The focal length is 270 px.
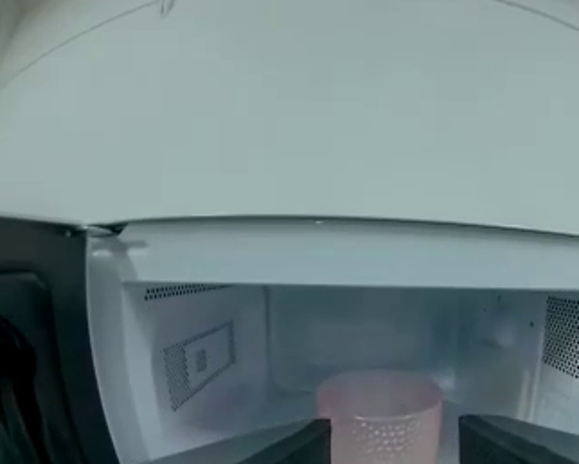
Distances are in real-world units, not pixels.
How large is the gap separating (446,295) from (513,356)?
0.164 metres

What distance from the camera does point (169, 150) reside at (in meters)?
0.146

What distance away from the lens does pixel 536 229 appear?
0.309ft

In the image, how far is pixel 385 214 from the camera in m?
0.112

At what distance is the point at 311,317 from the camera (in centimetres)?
38.0

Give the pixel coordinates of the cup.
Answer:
(385, 450)

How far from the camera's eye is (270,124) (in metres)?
0.136

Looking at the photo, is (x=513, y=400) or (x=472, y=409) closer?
(x=513, y=400)

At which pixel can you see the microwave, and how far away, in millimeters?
[356, 252], 115 millimeters

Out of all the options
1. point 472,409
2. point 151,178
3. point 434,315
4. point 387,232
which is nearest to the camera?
point 387,232

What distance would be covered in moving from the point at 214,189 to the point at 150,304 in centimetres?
8.2

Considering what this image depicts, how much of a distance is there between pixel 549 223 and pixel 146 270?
0.662 ft

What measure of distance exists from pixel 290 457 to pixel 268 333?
12.18 inches

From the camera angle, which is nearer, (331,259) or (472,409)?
(331,259)

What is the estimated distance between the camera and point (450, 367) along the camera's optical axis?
313 millimetres

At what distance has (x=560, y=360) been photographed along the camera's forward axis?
0.360ft

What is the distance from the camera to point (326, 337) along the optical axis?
0.375 metres

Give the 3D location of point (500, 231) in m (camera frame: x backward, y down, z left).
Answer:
(-0.099, -0.004, -0.094)

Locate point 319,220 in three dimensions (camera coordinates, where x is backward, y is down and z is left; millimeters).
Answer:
(-119, -5, -12)
